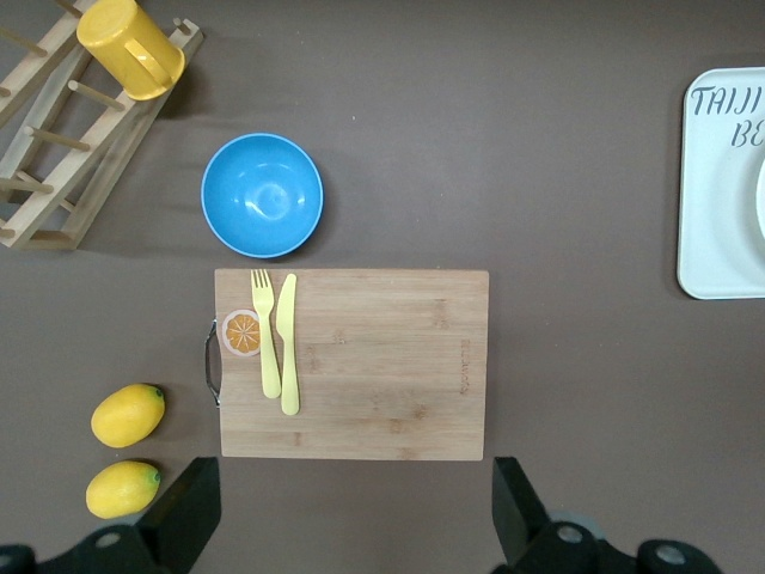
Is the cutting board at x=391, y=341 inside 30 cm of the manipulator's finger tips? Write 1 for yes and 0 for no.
0

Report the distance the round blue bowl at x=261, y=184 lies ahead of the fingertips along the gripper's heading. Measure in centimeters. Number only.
39.1

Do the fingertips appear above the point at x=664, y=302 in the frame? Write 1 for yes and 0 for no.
0

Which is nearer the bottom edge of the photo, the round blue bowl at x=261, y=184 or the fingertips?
the fingertips

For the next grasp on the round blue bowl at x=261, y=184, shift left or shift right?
left

